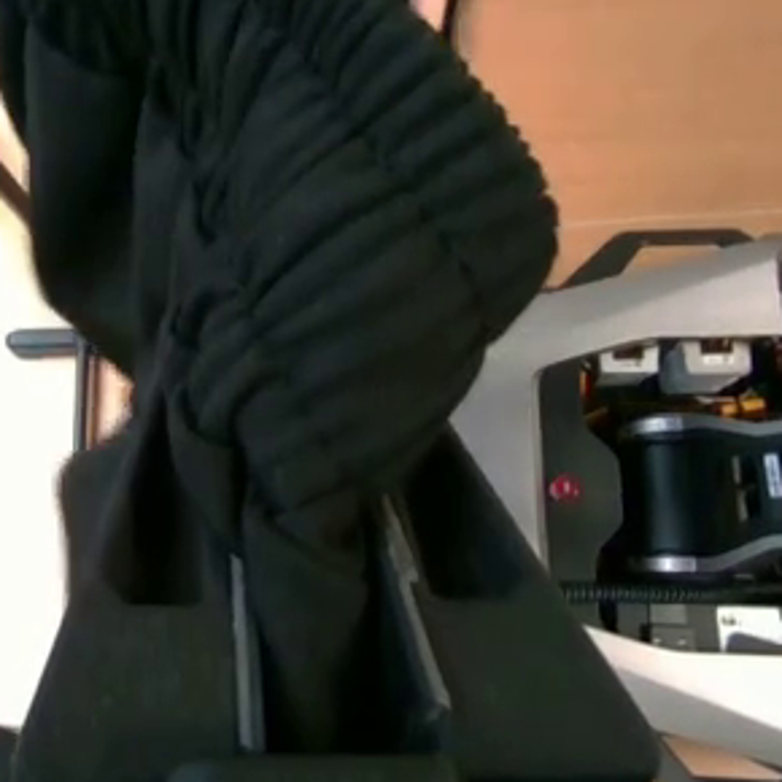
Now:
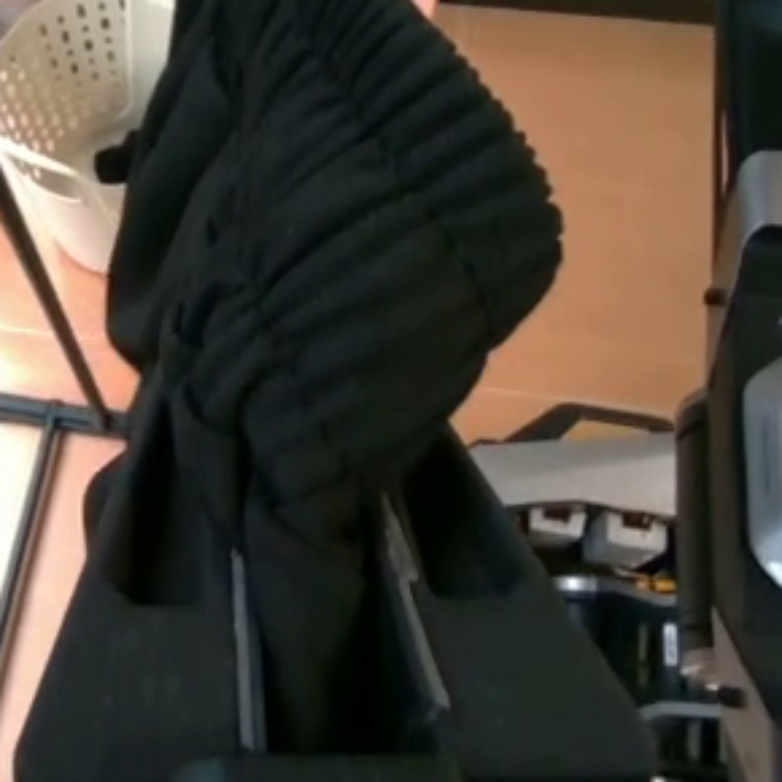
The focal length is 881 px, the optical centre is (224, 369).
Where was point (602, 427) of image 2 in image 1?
[668, 251]
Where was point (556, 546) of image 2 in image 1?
[629, 383]
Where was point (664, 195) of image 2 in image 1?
out of view
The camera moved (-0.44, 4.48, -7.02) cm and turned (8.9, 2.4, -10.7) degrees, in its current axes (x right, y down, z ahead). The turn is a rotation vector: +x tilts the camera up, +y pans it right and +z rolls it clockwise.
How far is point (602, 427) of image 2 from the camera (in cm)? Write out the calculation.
Match in image 1: (668, 251)
Lens distortion: small
With the camera's turn undone = (668, 251) rotated by (-8.9, -2.4, 10.7) degrees = (623, 468)
Parallax in y = 468 − 427 = 41 px
Pixels from centre = 468 − 369 = 99 px
Depth = (focal length × move down − pixels from centre × move ahead) ÷ parallax = (881 × 4.48 − 99 × (-7.02)) ÷ 41 = (3946.88 − (-694.98)) ÷ 41 = 4641.86 ÷ 41 = 113.2 cm
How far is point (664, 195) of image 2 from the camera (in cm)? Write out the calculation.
Match in image 1: out of view, so can't triangulate
Estimated depth ≈ 143.8 cm
